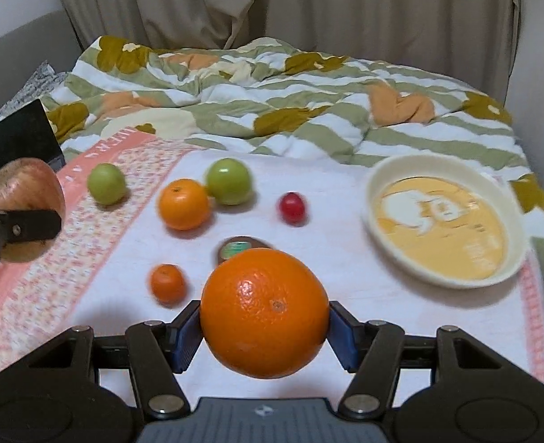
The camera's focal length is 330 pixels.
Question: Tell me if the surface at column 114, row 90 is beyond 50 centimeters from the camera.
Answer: Yes

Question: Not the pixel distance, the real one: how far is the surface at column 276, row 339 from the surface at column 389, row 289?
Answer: ~21.9 centimeters

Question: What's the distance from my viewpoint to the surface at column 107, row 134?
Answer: ~83.5 centimeters

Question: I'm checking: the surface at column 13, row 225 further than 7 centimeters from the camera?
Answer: Yes

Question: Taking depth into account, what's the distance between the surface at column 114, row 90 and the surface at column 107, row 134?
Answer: ~30.5 centimeters

